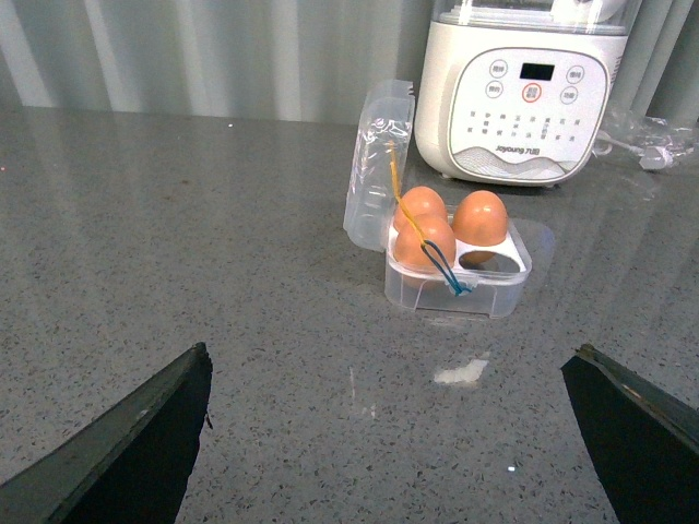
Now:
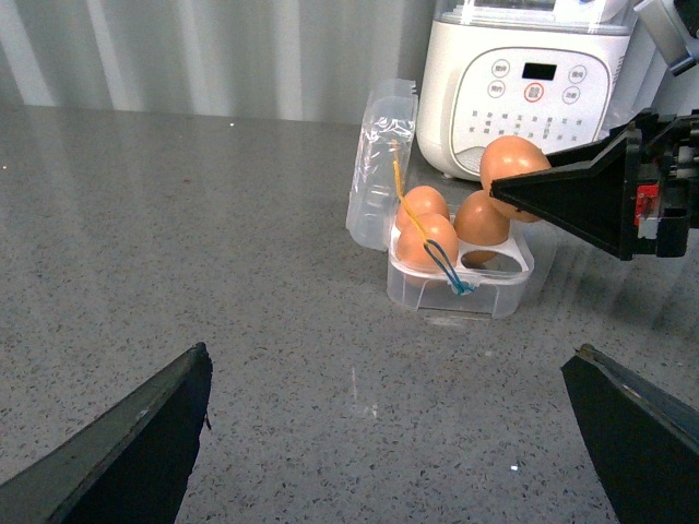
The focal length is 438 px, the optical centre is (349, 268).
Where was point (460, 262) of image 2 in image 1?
[458, 263]
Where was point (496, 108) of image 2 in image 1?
[494, 109]
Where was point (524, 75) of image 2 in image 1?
[522, 76]
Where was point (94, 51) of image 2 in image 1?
[92, 52]
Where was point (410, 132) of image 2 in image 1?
[406, 133]
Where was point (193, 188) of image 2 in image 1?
[192, 189]
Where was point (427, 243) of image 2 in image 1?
[424, 244]
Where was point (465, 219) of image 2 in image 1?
[463, 220]
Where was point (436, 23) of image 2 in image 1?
[434, 23]
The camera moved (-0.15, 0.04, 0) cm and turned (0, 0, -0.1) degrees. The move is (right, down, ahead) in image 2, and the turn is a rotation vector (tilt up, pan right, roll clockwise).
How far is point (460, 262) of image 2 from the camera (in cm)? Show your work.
Same point in image 1: (458, 263)
Lens distortion: small
Without the rotation = (458, 263) rotated by (0, 0, 0.1) degrees = (458, 263)
Shift in x = 458 - 460 = -2 px, too small to triangulate
Depth ≈ 28.9 cm
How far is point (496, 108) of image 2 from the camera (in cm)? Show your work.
Same point in image 1: (494, 109)
Lens distortion: small
Without the rotation = (494, 109) rotated by (0, 0, 0.1) degrees = (494, 109)
Shift in x = 494 - 496 = -2 px, too small to triangulate
Depth ≈ 44.2 cm
